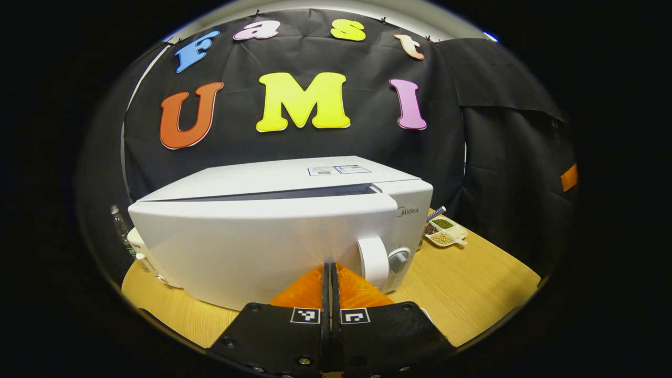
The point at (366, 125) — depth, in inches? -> I'd say 23.8 inches.
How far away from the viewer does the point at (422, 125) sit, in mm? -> Somewhere near 659 millimeters.
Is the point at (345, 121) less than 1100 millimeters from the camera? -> Yes
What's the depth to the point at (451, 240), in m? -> Roughly 0.360 meters from the viewpoint.
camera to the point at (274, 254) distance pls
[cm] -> It's roughly 12.9 centimeters from the lens.
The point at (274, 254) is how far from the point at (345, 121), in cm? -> It's about 58.6 centimeters.
